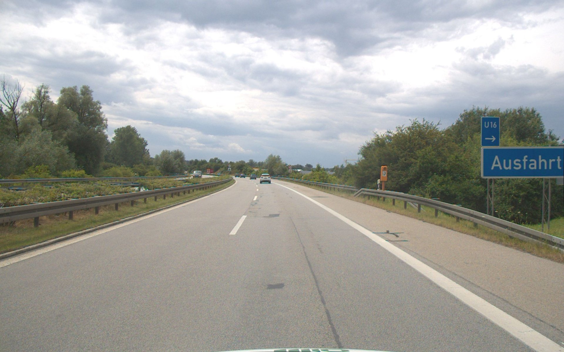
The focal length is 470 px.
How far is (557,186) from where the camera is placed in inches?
1100

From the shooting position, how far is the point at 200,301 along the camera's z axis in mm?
5836

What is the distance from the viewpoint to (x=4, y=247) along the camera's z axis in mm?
9345

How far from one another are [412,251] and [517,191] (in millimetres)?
19920

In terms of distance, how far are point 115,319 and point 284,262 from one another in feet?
12.4

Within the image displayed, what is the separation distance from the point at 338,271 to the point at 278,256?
1.85 metres

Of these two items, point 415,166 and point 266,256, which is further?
point 415,166

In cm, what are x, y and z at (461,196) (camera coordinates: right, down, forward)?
(1031, 128, 2791)

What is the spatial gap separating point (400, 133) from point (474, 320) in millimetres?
29243

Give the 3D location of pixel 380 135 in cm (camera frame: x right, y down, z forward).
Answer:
(648, -250, 3265)

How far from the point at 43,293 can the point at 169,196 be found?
22.8 meters

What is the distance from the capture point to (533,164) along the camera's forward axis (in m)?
15.1

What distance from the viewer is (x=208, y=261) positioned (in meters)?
8.55

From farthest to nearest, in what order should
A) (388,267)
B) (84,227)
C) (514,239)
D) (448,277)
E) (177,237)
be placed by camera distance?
(84,227) > (177,237) > (514,239) > (388,267) > (448,277)

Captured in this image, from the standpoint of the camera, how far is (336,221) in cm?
1605

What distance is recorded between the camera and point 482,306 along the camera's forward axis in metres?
5.55

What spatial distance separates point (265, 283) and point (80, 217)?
32.3ft

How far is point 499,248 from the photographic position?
9.99 metres

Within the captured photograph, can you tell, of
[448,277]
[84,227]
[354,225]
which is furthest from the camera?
[354,225]

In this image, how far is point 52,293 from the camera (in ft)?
20.5

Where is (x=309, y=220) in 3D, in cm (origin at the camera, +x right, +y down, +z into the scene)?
(80, 158, 1645)

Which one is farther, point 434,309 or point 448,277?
point 448,277

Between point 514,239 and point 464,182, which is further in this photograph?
point 464,182
